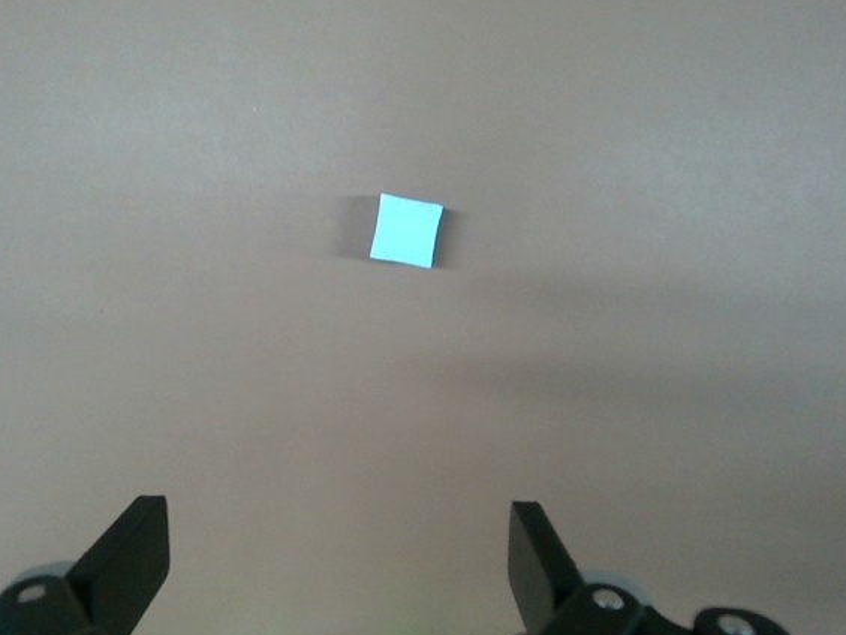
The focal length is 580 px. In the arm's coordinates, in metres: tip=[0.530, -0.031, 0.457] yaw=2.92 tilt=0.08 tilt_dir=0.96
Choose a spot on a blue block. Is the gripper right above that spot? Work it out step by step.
Blue block: at (406, 232)
Where the gripper would land: (379, 303)
Offset right in the picture ≈ 0.028 m
Offset up in the picture ≈ 0.075 m
Picture right, in the arm's axes = (cos(yaw), sin(yaw)) = (cos(2.92), sin(2.92)) = (-0.976, 0.220)
Picture up, in the arm's axes = (-sin(yaw), cos(yaw)) = (-0.220, -0.976)
Move = offset right × picture right + offset up × picture up = 0.028 × (-0.976, 0.220) + 0.075 × (-0.220, -0.976) = (-0.044, -0.067) m
Target = tip + move = (0.530, -0.031) + (-0.044, -0.067) = (0.486, -0.098) m
Length of the move = √((-0.044)² + (-0.067)²) = 0.080 m
Lined up (within 0.02 m)? 0.080 ≥ 0.02, so no
